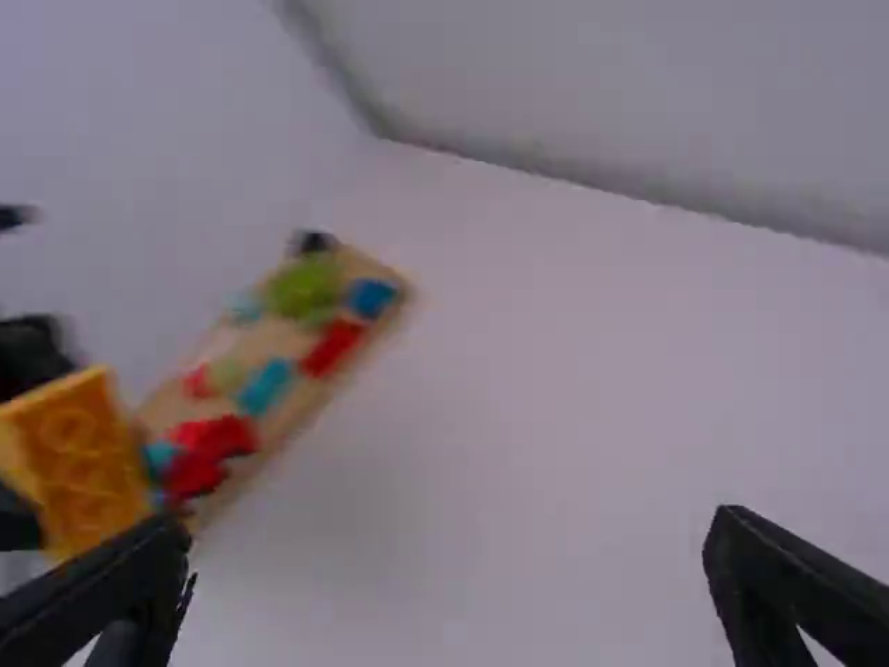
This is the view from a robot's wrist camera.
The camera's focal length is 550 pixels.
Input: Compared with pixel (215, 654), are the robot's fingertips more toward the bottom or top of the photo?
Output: The robot's fingertips are nearer the top of the photo than pixel (215, 654).
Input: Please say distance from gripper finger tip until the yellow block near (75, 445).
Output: My estimate: 14.0 centimetres.
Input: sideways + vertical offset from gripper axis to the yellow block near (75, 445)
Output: Shift 11.8 centimetres to the left and 3.2 centimetres down.
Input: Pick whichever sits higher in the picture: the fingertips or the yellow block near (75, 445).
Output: The yellow block near (75, 445) is higher in the picture.
